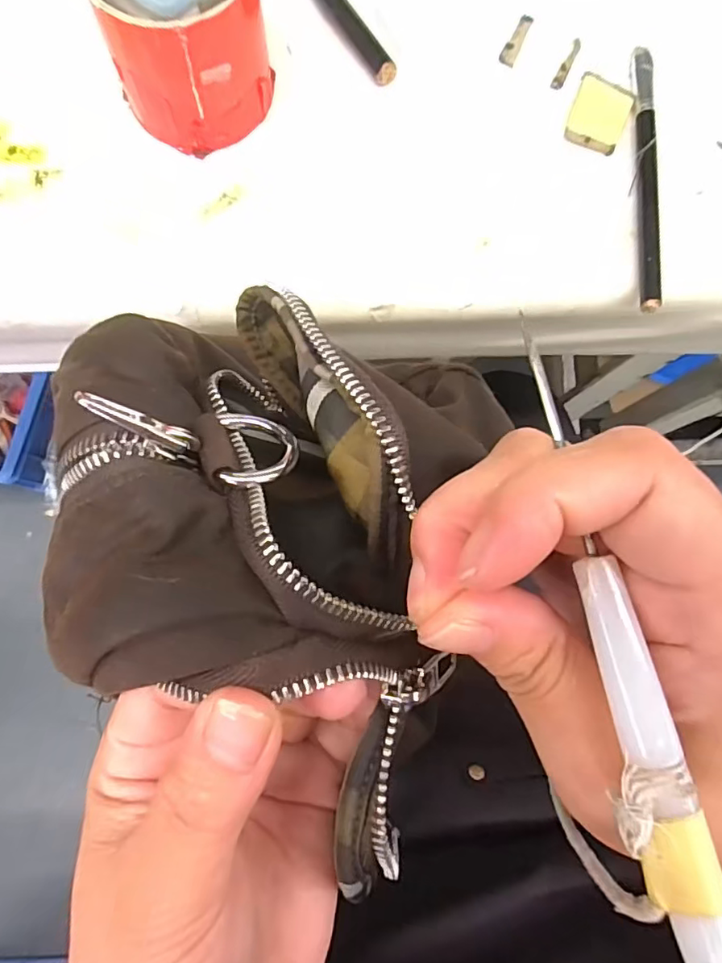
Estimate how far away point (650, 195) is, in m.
0.282
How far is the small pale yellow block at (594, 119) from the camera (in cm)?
29.9
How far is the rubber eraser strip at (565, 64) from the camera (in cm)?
30.1
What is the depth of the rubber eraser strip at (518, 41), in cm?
30.0
